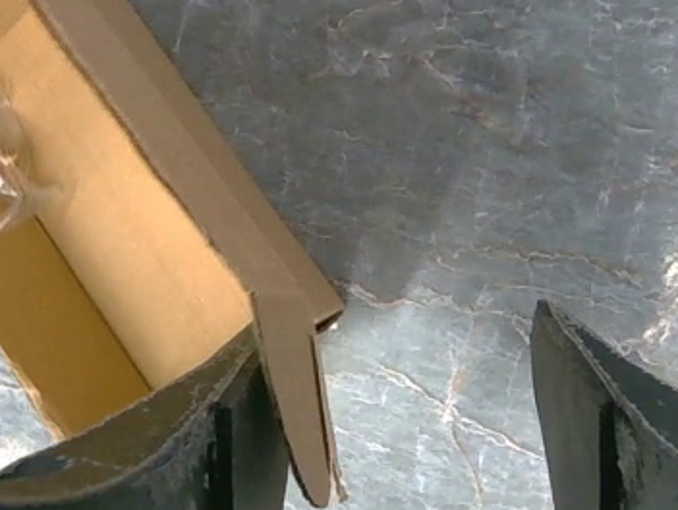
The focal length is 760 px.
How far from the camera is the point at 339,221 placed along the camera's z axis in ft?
0.94

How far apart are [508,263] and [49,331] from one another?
17.3 cm

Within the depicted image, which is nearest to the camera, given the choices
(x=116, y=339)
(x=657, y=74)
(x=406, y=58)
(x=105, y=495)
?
(x=105, y=495)

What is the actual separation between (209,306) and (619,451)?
23.1 cm

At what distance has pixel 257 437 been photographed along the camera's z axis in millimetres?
109

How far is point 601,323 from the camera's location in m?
0.26

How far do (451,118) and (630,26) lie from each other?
0.226 feet

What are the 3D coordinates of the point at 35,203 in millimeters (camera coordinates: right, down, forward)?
(-121, -21, 319)

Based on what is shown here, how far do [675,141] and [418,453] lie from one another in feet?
0.48

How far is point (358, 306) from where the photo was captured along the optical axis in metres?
0.29

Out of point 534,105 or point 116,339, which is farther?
point 116,339

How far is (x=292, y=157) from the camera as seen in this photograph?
11.41 inches

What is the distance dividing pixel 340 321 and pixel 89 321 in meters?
0.10

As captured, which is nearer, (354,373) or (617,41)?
(617,41)

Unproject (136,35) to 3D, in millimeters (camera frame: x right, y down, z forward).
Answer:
(-76, -84, 294)

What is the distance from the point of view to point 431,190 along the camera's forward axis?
0.27 metres

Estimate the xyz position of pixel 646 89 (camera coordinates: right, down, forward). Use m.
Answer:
(0.104, -0.056, 0.243)

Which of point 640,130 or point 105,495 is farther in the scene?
point 640,130

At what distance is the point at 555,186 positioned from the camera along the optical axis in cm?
25.7

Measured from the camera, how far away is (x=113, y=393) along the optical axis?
30.1 centimetres

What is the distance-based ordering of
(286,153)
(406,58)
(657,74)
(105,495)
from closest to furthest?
1. (105,495)
2. (657,74)
3. (406,58)
4. (286,153)

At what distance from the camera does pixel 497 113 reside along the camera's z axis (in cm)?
26.1

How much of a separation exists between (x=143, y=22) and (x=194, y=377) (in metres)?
0.23
